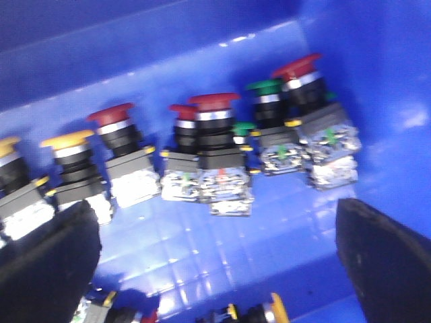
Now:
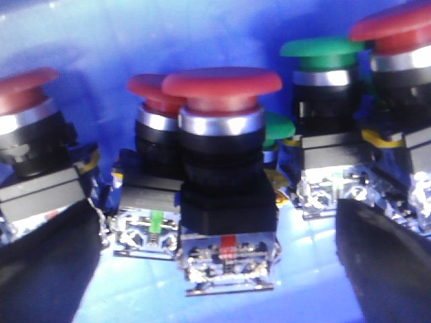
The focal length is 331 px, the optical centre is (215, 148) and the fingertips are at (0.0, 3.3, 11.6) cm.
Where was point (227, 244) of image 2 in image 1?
[221, 173]
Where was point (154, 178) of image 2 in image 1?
[184, 154]
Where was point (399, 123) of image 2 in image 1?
[300, 113]
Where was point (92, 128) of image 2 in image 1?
[148, 136]
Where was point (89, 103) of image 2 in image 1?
[147, 123]
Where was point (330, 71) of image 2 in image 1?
[268, 95]
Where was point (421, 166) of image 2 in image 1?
[310, 132]
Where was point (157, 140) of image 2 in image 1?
[184, 133]
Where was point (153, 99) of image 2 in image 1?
[182, 112]
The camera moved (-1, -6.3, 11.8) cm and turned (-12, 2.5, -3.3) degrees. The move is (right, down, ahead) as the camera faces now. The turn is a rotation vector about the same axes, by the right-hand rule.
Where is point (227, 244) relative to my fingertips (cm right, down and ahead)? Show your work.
Same point in image 1: (221, 173)
Lens distortion: small
Without the rotation = (221, 173) rotated by (12, -2.5, 3.3) degrees = (207, 103)
Parallax in y = 103 − 244 = -141 px
Pixels from centre = 103 − 148 = -45 px
Depth = (focal length × move down − pixels from centre × move ahead) / parallax = (331 × (-6.3) − (-45) × 11.8) / (-141) = (-2085.3 − (-531)) / (-141) = -1554.3 / (-141) = 11.0 cm
Right of the camera = (x − centre x) × depth / focal length = (227 − 215) × 11.0 / 331 = 0.4 cm
Down from the camera = (y − centre y) × depth / focal length = (244 − 148) × 11.0 / 331 = 3.2 cm
From the fingertips = (right, down, depth) − fingertips = (0.4, 3.2, 11.0) − (0.0, 3.3, 11.6) = (0.4, -0.1, -0.6) cm
Between the fingers? yes
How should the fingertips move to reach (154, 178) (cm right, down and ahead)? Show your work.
Same point in image 1: (184, 154)
Lens distortion: small
Without the rotation = (184, 154) rotated by (12, -2.5, 3.3) degrees = (170, 81)
Parallax in y = 81 − 178 = -97 px
Pixels from centre = 81 − 148 = -67 px
Depth = (focal length × move down − pixels from centre × move ahead) / parallax = (331 × (-6.3) − (-67) × 11.8) / (-97) = (-2085.3 − (-790.6)) / (-97) = -1294.7 / (-97) = 13.3 cm
Right of the camera = (x − centre x) × depth / focal length = (154 − 215) × 13.3 / 331 = -2.5 cm
Down from the camera = (y − centre y) × depth / focal length = (178 − 148) × 13.3 / 331 = 1.2 cm
From the fingertips = (right, down, depth) − fingertips = (-2.5, 1.2, 13.3) − (0.0, 3.3, 11.6) = (-2.5, -2.1, 1.7) cm
Between the fingers? no
